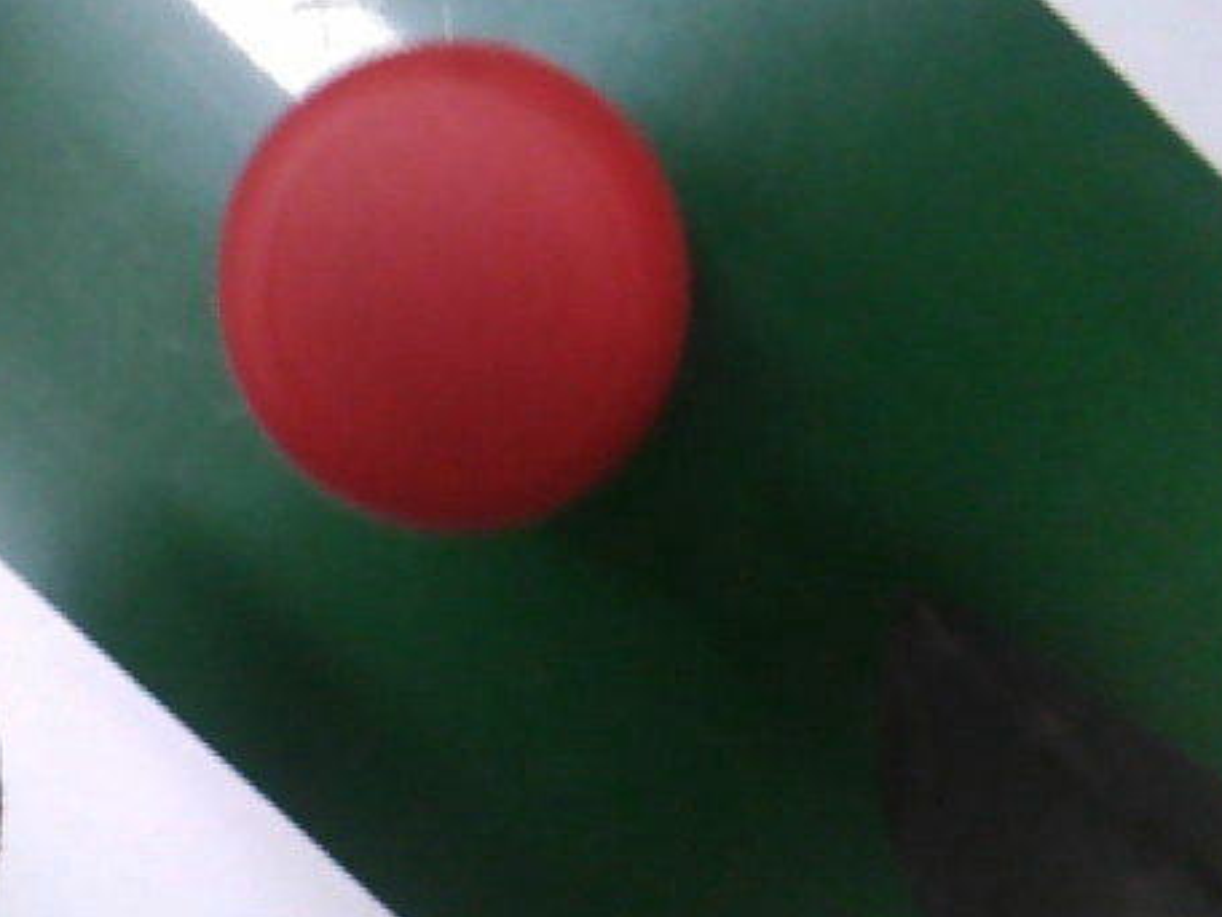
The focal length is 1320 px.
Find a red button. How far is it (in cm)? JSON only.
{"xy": [454, 264], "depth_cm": 11.2}
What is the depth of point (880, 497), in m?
0.179
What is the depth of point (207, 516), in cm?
18.5
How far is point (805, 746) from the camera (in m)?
0.184
